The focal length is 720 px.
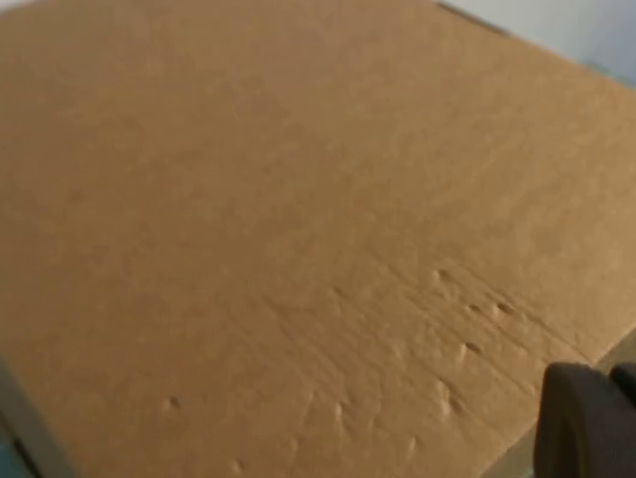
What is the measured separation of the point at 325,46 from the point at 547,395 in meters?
0.345

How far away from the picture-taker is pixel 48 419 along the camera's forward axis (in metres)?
0.243

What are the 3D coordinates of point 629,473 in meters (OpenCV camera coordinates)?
(0.035, 0.027, 0.082)

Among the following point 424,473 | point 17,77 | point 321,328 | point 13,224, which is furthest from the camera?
point 17,77

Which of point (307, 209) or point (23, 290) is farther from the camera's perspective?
point (307, 209)

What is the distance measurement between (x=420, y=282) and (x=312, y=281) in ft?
0.141

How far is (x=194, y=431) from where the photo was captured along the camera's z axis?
0.237 m

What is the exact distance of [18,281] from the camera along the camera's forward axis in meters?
0.288

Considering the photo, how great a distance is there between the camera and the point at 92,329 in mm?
269

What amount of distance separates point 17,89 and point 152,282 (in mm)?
174

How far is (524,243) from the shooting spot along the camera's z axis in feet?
0.993

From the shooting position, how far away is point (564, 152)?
0.349 meters

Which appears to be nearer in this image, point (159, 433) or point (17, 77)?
point (159, 433)

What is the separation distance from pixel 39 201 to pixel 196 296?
9.6 cm

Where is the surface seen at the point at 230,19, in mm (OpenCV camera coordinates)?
(-54, -134, 449)

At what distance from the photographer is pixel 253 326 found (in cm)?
26.9

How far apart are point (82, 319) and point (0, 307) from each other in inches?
1.30

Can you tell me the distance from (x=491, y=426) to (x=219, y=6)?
329 mm

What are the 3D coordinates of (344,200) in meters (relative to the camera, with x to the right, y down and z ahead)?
(0.012, -0.017, 0.324)

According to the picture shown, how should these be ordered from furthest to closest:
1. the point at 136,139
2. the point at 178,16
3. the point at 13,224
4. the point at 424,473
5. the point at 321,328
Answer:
the point at 178,16, the point at 136,139, the point at 13,224, the point at 321,328, the point at 424,473

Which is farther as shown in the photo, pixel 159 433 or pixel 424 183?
pixel 424 183

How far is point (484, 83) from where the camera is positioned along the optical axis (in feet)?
1.300

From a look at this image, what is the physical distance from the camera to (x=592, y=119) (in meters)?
0.370
